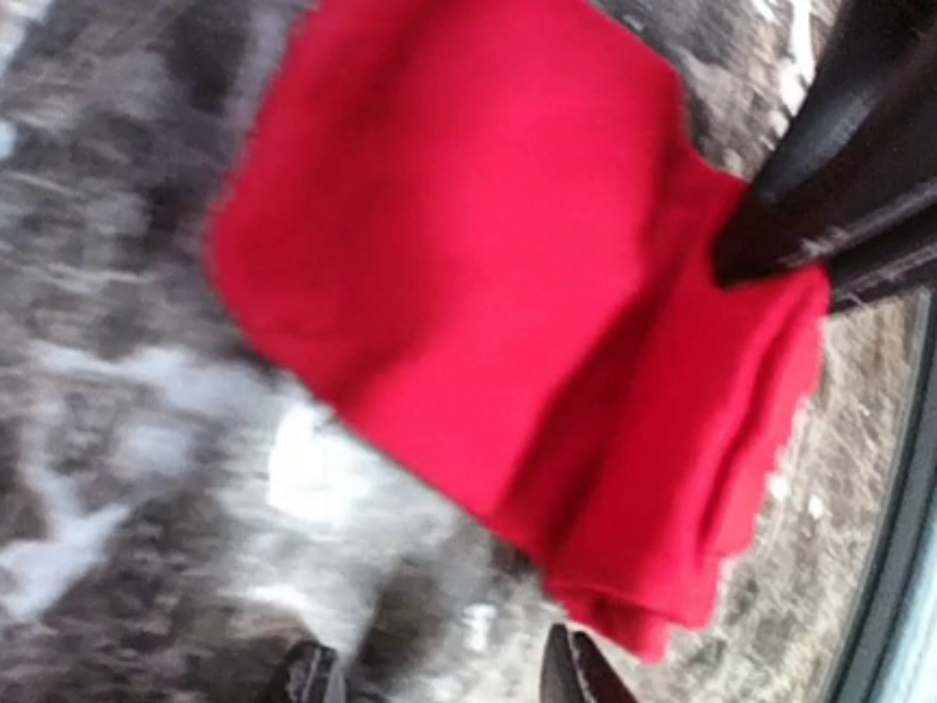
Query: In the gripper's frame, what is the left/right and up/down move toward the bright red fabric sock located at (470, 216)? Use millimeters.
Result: Aligning the claw with the bright red fabric sock located at (470, 216) in the gripper's own frame takes 4 mm to the right and 49 mm up.
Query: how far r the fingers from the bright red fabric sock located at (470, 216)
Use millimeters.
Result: The distance separating the bright red fabric sock from the fingertips is 61 mm.
